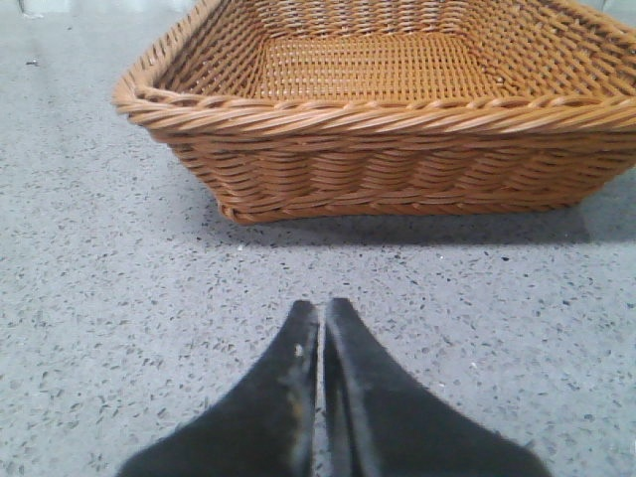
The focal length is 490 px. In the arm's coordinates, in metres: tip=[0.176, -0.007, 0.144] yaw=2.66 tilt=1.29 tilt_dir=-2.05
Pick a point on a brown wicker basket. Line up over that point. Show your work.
Brown wicker basket: pixel (397, 148)
Spot straight below the gripper: (313, 448)
Error right in the picture ≈ 0.030 m
Error up in the picture ≈ 0.089 m
Picture right, in the arm's axes = (cos(yaw), sin(yaw)) = (cos(2.66), sin(2.66)) = (-0.886, 0.463)
Picture up, in the arm's axes = (-sin(yaw), cos(yaw)) = (-0.463, -0.886)
Move = error right * picture right + error up * picture up = 0.030 * (-0.886, 0.463) + 0.089 * (-0.463, -0.886) = (-0.068, -0.065) m
Goal = tip + move = (0.176, -0.007) + (-0.068, -0.065) = (0.108, -0.072) m
Distance to move = sqrt((-0.068)^2 + (-0.065)^2) = 0.094 m
Already lined up (within 0.02 m)? 0.094 >= 0.02, so no
